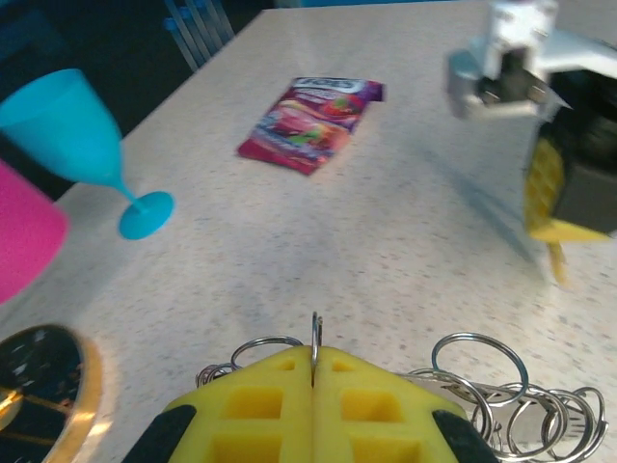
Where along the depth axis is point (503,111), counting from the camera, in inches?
roughly 6.8 in
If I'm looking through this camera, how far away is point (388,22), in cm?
roughly 58.6 cm
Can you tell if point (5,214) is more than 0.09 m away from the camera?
yep
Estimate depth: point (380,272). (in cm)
roughly 31.8 cm
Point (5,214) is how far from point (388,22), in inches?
roughly 22.8 in
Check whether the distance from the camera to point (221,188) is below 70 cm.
yep
